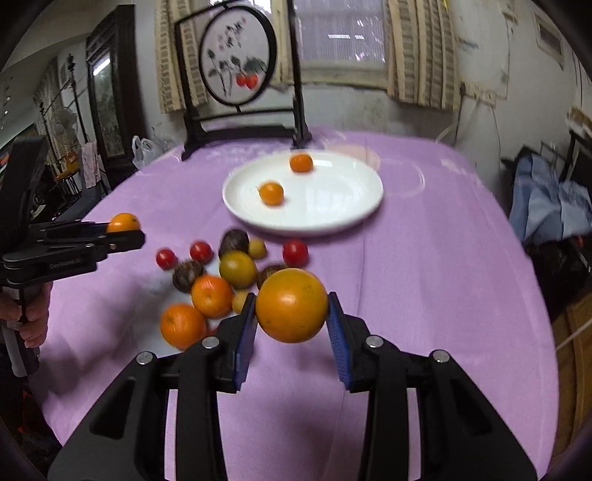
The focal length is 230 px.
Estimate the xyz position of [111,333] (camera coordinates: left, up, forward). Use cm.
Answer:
(22.1, -11.1, 19.3)

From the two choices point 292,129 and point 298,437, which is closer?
point 298,437

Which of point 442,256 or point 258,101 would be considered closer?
point 442,256

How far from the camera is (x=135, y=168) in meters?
1.28

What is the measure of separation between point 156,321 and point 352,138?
579 millimetres

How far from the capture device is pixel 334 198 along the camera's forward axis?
1.161ft

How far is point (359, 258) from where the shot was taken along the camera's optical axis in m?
0.26

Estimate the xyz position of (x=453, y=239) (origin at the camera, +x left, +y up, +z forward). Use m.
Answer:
(-0.221, 0.003, 0.259)

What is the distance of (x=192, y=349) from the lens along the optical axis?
66 millimetres

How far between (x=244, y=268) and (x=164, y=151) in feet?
4.97

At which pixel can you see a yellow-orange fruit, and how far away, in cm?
(292, 305), 9.5 cm

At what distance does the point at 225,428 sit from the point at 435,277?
259mm

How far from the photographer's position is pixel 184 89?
1.653ft

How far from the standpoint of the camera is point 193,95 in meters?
1.00

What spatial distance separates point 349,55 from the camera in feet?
2.66

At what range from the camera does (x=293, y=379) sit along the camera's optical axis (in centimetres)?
16.5

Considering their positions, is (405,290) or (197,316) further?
(405,290)

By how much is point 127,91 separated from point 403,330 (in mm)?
1849
